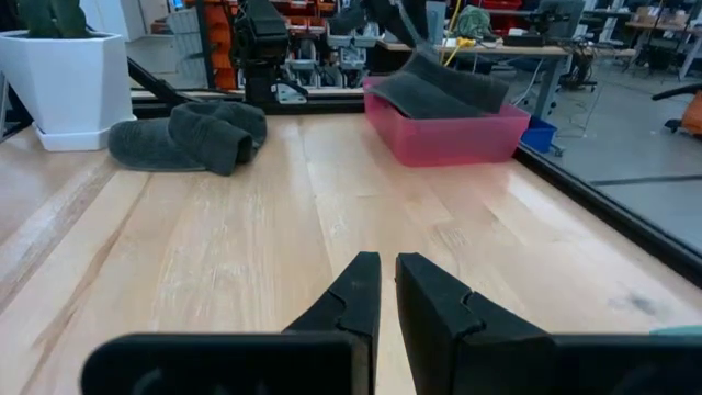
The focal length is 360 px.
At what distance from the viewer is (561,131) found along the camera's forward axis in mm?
3204

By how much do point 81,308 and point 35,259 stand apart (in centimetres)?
8.5

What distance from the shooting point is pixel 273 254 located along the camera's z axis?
0.317m

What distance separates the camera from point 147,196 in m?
0.388

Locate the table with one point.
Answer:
[386, 273]

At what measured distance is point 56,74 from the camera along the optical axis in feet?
1.387

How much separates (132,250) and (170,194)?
9.7 cm

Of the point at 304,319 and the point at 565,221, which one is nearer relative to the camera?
the point at 304,319

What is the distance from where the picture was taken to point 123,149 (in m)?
0.436

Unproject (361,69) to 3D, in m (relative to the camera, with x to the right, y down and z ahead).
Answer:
(0.054, -0.797, 2.175)

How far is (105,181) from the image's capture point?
0.412m

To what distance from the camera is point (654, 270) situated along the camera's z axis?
0.321 m

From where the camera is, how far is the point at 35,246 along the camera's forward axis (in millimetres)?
309

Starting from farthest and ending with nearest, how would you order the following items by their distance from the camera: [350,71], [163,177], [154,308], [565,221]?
[350,71]
[163,177]
[565,221]
[154,308]

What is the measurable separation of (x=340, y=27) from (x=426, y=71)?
5.69 inches

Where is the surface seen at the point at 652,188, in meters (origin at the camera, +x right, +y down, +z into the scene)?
(1.953, -0.084, 2.318)

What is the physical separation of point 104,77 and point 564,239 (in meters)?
0.570

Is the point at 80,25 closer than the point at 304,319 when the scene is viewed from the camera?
No
